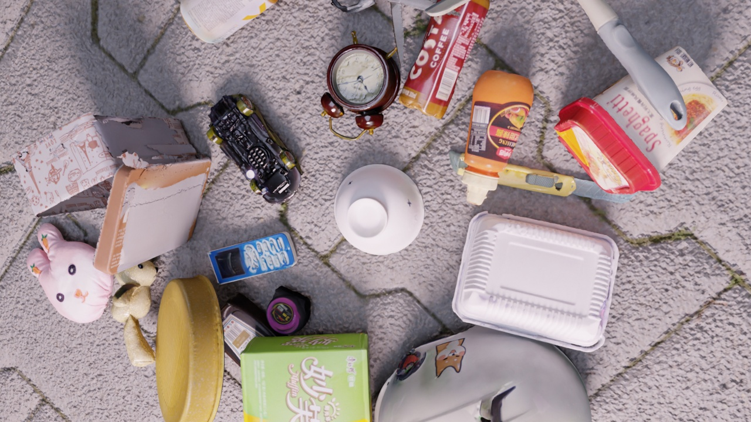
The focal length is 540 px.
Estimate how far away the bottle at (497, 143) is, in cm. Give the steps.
Endpoints: (510, 72), (468, 202)
Actual span ≈ 15.4 cm
Span in pixels = √((510 − 468)² + (202 − 72)²) = 137 px
Depth = focal length × actual span / span in pixels = 540 × 15.4 / 137 = 60.7 cm
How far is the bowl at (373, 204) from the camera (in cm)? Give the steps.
Endpoints: (379, 163), (379, 255)
Actual span ≈ 11.2 cm
Span in pixels = 255 − 163 = 92 px
Depth = focal length × actual span / span in pixels = 540 × 11.2 / 92 = 65.7 cm
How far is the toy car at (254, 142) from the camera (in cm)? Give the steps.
Endpoints: (216, 103), (293, 194)
Actual span ≈ 15.5 cm
Span in pixels = √((293 − 216)² + (194 − 103)²) = 119 px
Depth = focal length × actual span / span in pixels = 540 × 15.5 / 119 = 70.3 cm
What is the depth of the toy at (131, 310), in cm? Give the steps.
Endpoints: (140, 263), (136, 366)
Actual span ≈ 14.4 cm
Span in pixels = √((140 − 136)² + (366 − 263)²) = 103 px
Depth = focal length × actual span / span in pixels = 540 × 14.4 / 103 = 75.5 cm
